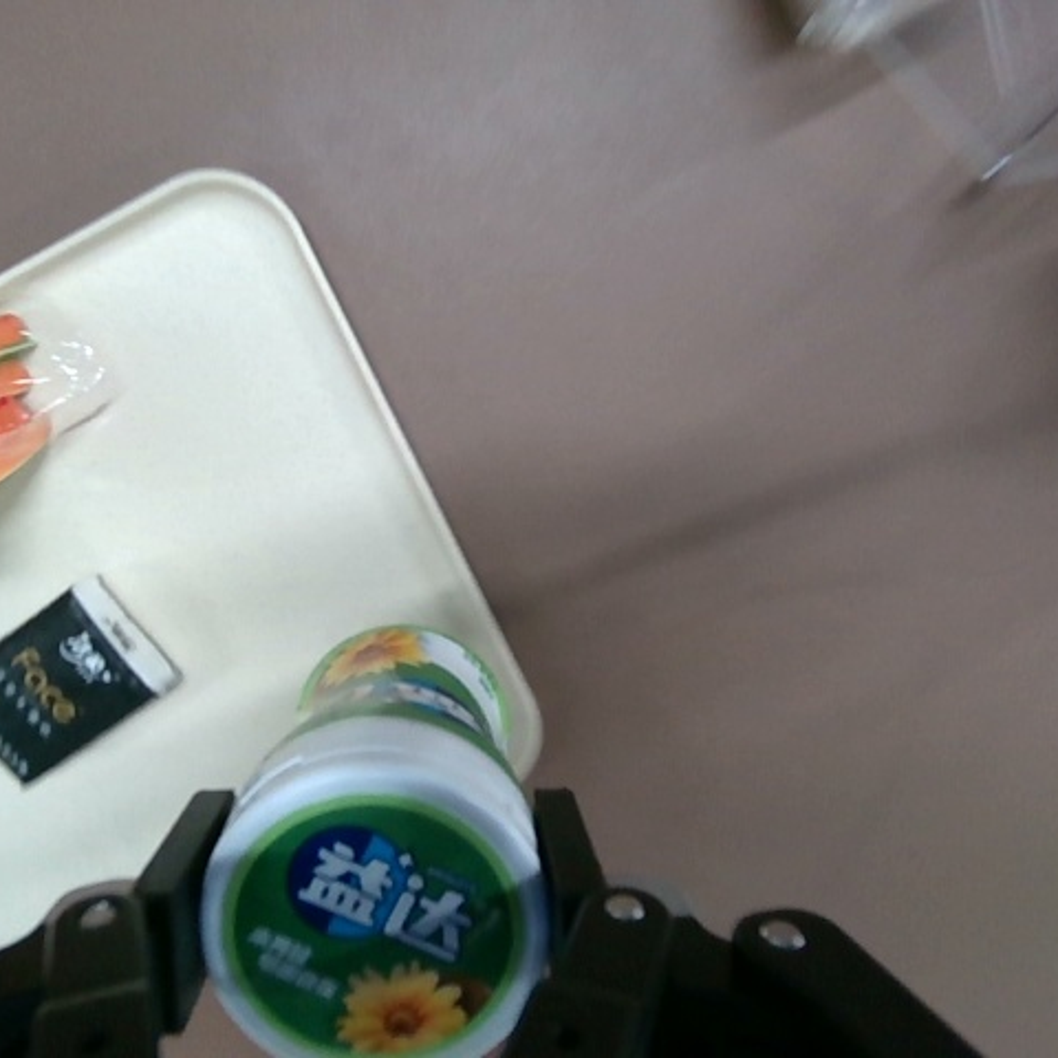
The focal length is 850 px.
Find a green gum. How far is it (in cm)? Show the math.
Location: (380, 882)
Opposite edges: (217, 841), (536, 841)
Apparent size = 536 - 217 = 319 px
Physical size ≈ 4.8 cm
Depth = focal length · physical size / apparent size = 850 · 4.8 / 319 = 12.8 cm
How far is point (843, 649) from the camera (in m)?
0.341
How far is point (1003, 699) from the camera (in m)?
0.344
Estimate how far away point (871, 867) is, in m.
0.363
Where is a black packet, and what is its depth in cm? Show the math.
Location: (60, 677)
Opposite edges: (19, 627), (100, 737)
Apparent size = √((100 - 19)² + (737 - 627)²) = 137 px
Physical size ≈ 5.3 cm
Depth = focal length · physical size / apparent size = 850 · 5.3 / 137 = 32.9 cm
